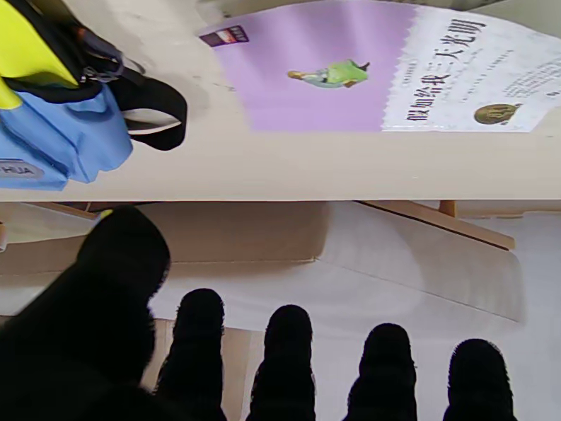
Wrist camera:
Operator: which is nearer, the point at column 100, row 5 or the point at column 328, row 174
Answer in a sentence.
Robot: Out of the point at column 100, row 5 and the point at column 328, row 174, closest to the camera is the point at column 100, row 5.
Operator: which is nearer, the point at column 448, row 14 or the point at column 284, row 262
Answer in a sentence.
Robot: Out of the point at column 448, row 14 and the point at column 284, row 262, closest to the camera is the point at column 448, row 14.
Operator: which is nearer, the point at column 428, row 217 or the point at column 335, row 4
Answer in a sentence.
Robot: Out of the point at column 428, row 217 and the point at column 335, row 4, closest to the camera is the point at column 335, row 4.
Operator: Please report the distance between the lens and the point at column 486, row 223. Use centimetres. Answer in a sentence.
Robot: The point at column 486, row 223 has a depth from the camera of 52.0 cm.
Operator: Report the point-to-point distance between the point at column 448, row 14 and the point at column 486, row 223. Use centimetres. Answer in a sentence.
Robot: The point at column 448, row 14 and the point at column 486, row 223 sit about 39.0 cm from each other.
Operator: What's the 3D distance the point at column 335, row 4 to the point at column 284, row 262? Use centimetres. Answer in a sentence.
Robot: distance from the point at column 335, row 4 to the point at column 284, row 262 is roughly 38.4 cm
